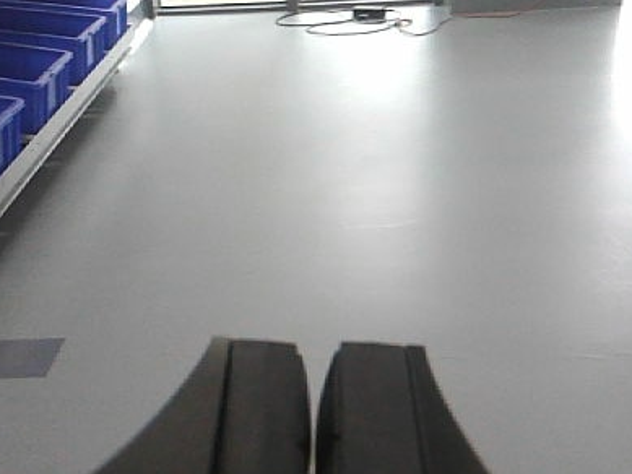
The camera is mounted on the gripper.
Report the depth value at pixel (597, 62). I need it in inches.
128 inches.

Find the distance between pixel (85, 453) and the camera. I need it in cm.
141 centimeters.

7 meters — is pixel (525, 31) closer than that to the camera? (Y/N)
Y.

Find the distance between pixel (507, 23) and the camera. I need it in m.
3.93 meters.

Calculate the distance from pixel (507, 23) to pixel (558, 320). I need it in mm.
2592 millimeters.

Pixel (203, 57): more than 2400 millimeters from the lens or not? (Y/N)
Y.

